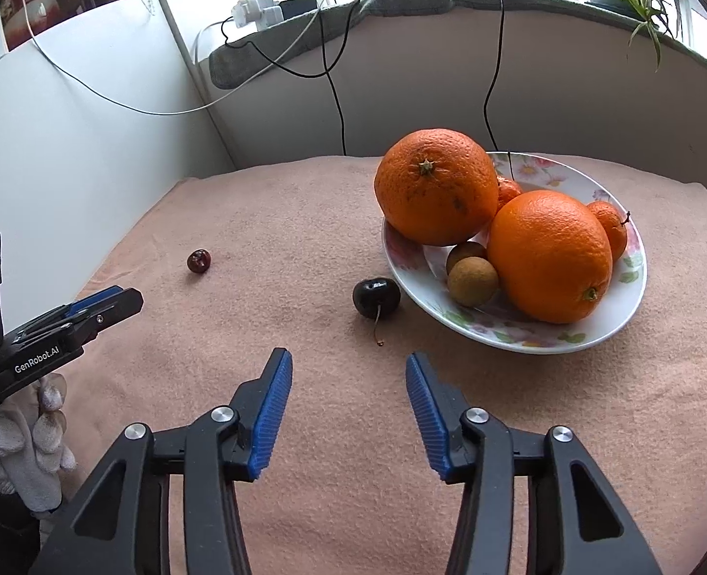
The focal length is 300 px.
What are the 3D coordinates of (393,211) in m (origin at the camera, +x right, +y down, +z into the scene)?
(0.022, -0.042, 0.163)

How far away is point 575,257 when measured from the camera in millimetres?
100

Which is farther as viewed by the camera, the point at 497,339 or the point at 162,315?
the point at 162,315

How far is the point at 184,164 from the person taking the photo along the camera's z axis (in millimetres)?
448

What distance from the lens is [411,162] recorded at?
14.9 cm

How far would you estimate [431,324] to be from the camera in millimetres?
169

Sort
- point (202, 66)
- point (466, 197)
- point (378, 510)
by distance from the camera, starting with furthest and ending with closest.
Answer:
1. point (202, 66)
2. point (466, 197)
3. point (378, 510)

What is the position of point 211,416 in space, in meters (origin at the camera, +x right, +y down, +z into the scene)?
(-0.040, 0.036, 0.072)

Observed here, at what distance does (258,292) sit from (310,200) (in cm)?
11.4

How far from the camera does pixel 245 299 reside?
22.0 cm

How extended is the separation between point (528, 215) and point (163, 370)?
254mm

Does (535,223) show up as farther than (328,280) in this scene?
No

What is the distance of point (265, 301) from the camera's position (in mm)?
213

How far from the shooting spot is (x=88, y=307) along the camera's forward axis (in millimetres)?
137

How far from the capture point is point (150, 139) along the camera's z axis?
36.8 centimetres

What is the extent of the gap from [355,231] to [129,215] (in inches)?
14.64

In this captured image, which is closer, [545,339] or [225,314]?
[545,339]

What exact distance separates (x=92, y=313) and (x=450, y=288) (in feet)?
0.705

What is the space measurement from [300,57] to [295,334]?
41.3 cm

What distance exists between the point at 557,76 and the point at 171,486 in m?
0.580

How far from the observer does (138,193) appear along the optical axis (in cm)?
36.9

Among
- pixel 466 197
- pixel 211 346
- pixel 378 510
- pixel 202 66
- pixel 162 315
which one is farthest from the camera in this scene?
pixel 202 66

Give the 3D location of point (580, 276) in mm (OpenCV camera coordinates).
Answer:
(95, -4, 100)
